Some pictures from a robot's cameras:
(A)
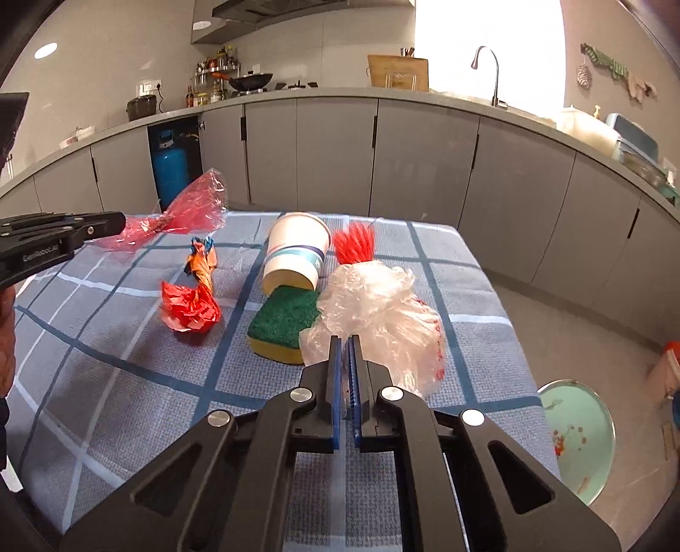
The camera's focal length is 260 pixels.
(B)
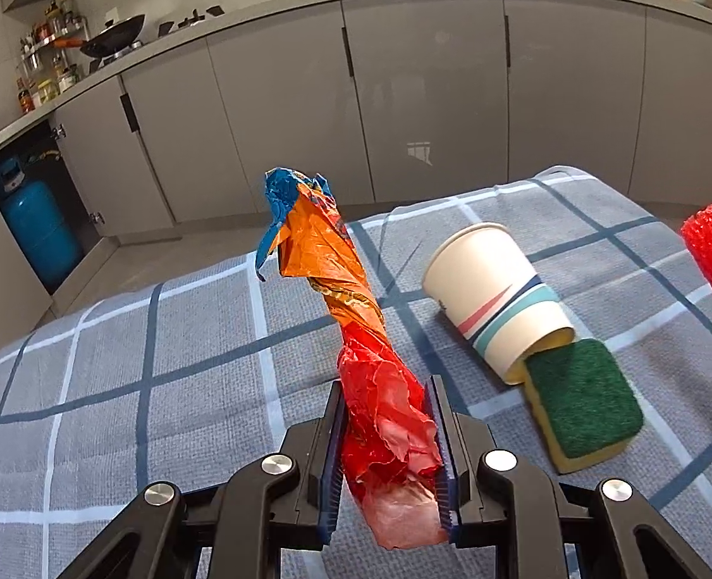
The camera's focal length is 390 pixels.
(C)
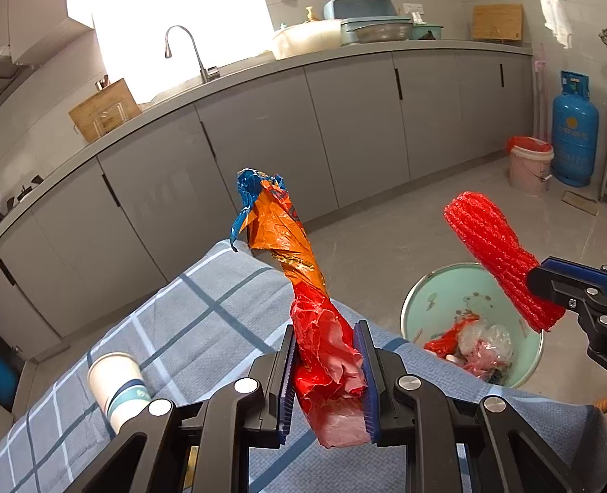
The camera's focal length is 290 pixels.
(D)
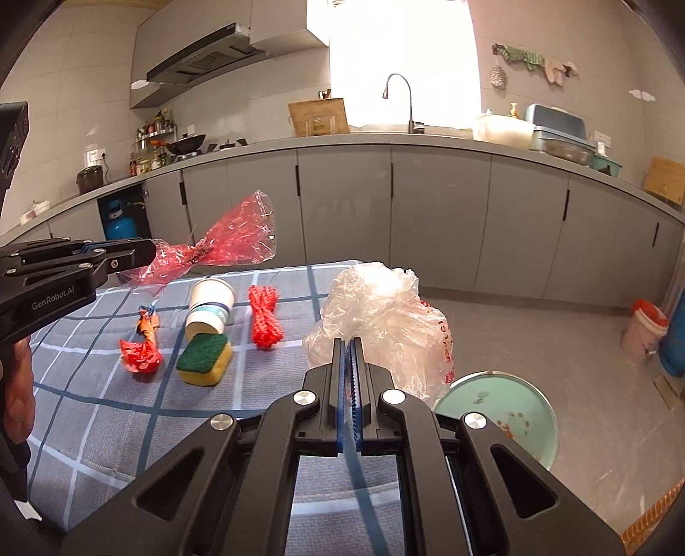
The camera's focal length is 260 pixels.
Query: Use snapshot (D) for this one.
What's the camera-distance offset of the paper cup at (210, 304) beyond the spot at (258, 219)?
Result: around 16.0 cm
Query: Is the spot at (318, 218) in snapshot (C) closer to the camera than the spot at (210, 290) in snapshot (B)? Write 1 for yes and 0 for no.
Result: 0
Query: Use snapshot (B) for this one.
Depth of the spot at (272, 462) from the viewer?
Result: around 7.7 cm
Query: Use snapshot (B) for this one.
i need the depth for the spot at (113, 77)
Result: around 103.6 cm
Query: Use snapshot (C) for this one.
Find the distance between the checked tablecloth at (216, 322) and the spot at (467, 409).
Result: around 31.2 cm
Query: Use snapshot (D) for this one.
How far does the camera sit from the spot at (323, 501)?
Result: around 15.3 cm
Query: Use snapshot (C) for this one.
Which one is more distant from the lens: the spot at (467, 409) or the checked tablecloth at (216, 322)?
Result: the checked tablecloth at (216, 322)
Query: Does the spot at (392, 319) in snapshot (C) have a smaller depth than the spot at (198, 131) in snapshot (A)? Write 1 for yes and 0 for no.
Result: 1
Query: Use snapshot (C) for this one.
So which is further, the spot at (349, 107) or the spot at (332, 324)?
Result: the spot at (349, 107)
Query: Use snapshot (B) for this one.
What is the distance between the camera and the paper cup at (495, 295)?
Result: around 21.0 cm
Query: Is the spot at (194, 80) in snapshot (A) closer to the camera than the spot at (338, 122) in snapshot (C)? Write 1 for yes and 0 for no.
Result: 0
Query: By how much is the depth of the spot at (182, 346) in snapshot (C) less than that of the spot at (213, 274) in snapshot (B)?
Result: 5.0 cm
